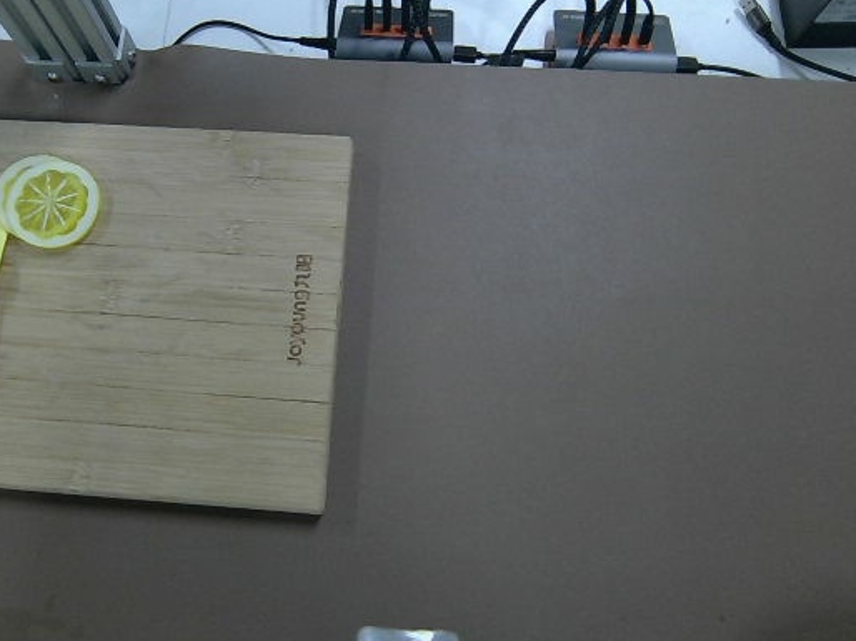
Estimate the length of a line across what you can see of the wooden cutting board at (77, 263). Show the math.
Actual size ≈ 23.8 cm
Edges: (60, 492), (88, 125)
Size in pixels = √((88 - 60)² + (492 - 125)²) = 368 px
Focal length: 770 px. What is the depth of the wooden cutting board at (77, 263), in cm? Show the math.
Depth = focal length · actual size / size in pixels = 770 · 23.8 / 368 = 49.8 cm
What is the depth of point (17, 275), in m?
0.486
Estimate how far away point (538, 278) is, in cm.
48.3
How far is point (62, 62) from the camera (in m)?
0.514
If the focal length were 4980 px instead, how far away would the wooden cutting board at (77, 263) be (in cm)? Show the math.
Depth = focal length · actual size / size in pixels = 4980 · 23.8 / 368 = 322.1 cm
